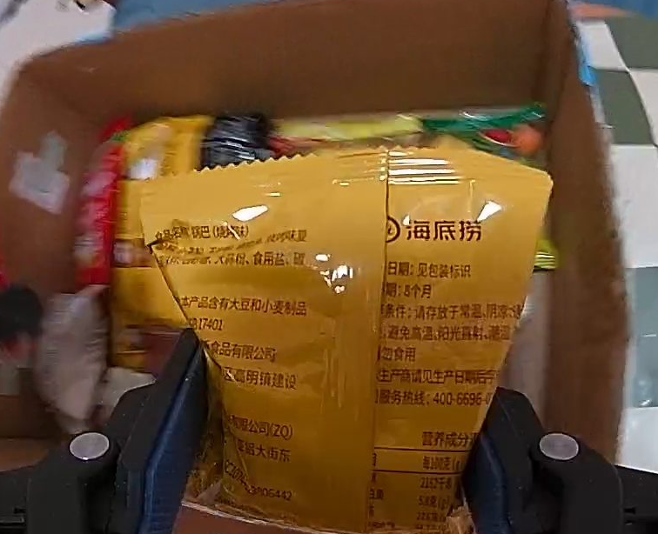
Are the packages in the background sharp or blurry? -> Blurry
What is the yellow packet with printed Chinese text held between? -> The gripper's two fingers
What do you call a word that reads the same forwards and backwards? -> A palindrome
Need to know if the spot at pixel (x=85, y=335) is further from the camera than the yellow snack bag seen at (x=360, y=310). Answer yes or no. -> Yes
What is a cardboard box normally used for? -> It is used for storing, packing or shipping things.
Estimate depth: the spot at pixel (x=150, y=273). [mm] -> 306
How far away does the spot at pixel (x=240, y=76) sit from the point where this was shot? [mm] -> 303
